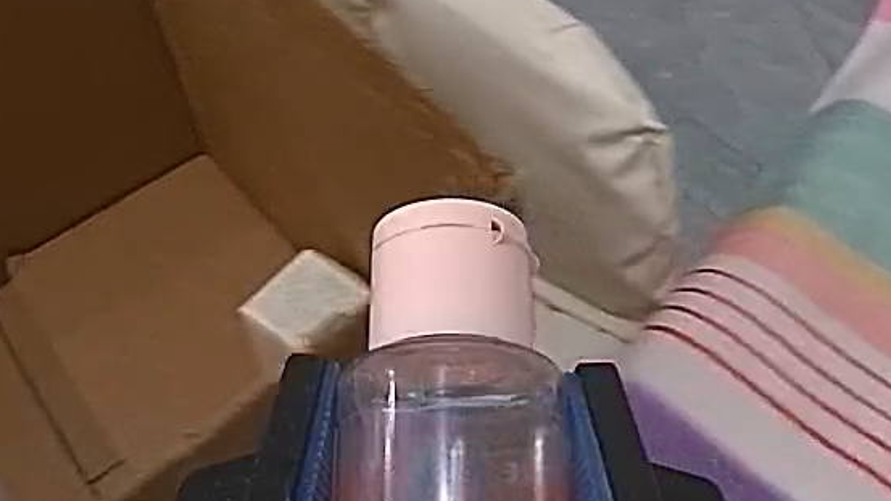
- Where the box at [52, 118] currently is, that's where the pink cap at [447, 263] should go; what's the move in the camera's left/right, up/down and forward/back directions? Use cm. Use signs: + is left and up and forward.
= 19.0, 2.3, 34.6
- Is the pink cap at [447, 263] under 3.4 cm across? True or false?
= true
